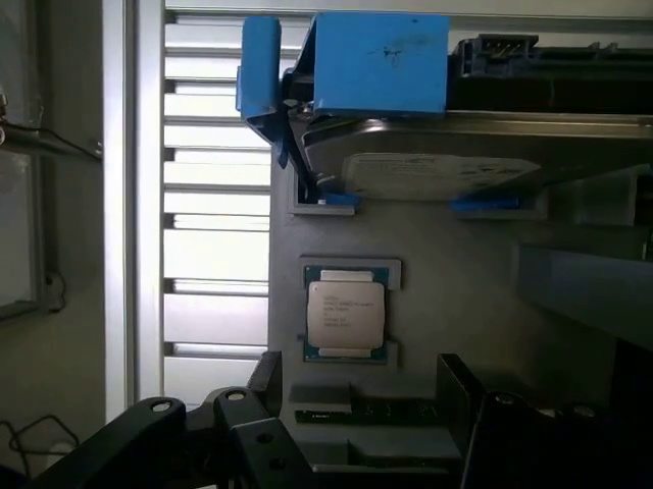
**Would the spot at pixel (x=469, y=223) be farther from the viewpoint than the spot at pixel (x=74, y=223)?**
no

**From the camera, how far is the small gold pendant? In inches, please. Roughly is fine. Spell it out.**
not in the image

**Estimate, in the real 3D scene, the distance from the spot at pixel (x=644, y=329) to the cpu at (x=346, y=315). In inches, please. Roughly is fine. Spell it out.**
five inches

